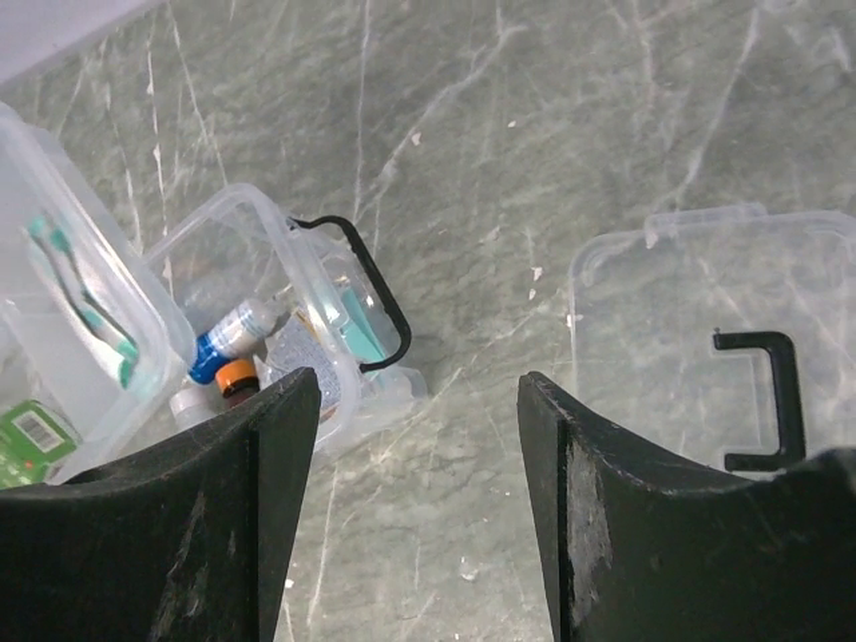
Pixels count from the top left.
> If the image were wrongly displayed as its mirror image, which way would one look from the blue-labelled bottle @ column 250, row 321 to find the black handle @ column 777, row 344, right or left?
Left.
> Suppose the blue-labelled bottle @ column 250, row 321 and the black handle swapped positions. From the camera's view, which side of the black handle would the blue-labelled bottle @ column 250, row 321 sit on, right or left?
Right.
